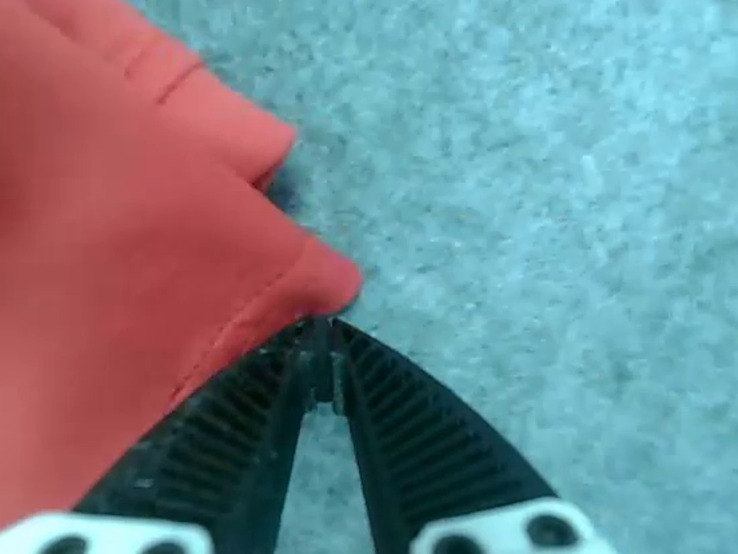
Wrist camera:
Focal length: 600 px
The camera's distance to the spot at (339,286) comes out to one hundred twenty-two millimetres.
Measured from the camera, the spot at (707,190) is one hundred twenty-four millimetres away.
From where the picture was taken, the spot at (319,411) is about one hundred thirty-three millimetres away.
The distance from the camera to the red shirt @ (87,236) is one hundred thirteen millimetres.
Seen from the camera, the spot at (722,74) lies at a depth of one hundred eighteen millimetres.
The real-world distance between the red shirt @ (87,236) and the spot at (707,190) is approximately one hundred twenty-three millimetres.
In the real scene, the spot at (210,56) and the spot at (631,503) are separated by one hundred thirty-five millimetres, point to point.
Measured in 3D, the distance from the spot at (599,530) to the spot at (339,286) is eighty-seven millimetres.
